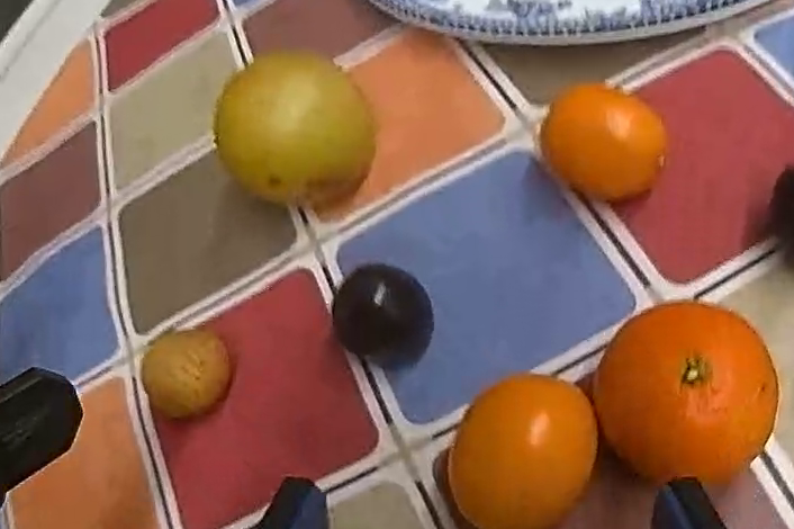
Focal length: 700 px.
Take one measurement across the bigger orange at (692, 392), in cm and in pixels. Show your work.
Actual size ~ 4.0 cm
Edge pixels: (592, 392), (781, 392)
Size in pixels = 781 - 592 = 189 px
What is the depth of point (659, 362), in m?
0.137
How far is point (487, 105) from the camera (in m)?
0.220
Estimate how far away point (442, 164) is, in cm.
21.3
